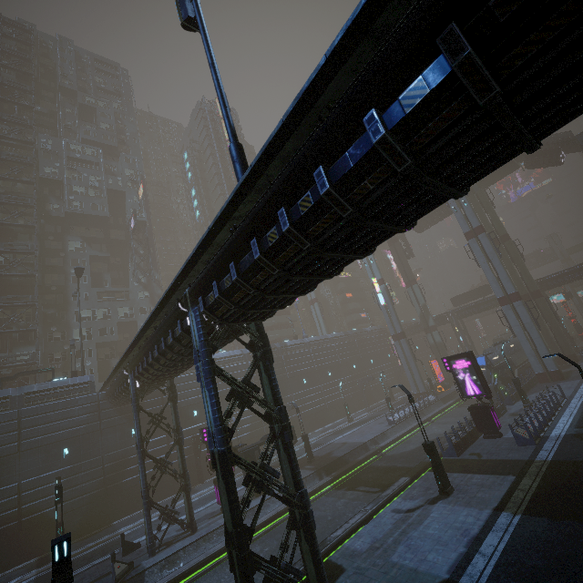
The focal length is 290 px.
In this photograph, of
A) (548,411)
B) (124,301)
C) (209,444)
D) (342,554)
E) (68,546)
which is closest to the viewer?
(68,546)

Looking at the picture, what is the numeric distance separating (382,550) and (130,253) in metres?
54.9

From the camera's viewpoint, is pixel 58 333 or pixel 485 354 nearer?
pixel 485 354

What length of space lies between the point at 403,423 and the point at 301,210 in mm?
34524

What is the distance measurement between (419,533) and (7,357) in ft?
154

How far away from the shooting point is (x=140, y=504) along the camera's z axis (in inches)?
1137

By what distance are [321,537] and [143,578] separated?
1011 cm

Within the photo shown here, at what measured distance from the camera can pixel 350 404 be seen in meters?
49.8

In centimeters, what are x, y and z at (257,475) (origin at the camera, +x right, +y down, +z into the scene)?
(-127, 687, 1086)

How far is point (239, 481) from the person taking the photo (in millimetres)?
28594

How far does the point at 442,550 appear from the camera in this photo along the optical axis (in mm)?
11148

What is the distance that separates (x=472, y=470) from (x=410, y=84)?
796 inches

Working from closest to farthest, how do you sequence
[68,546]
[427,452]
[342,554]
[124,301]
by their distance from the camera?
1. [68,546]
2. [342,554]
3. [427,452]
4. [124,301]

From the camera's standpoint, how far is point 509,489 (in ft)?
45.5

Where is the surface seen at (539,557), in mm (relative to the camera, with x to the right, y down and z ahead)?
(8150, 8718, 9570)

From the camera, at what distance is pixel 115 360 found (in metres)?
45.9

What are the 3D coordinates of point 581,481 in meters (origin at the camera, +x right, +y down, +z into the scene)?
(12.83, 8.40, 12.89)

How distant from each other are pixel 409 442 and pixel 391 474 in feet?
25.1

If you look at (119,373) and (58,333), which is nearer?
(119,373)

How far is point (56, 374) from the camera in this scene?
131ft

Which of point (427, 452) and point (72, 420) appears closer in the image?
point (427, 452)

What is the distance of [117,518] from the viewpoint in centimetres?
2747

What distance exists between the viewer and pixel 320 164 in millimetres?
5922
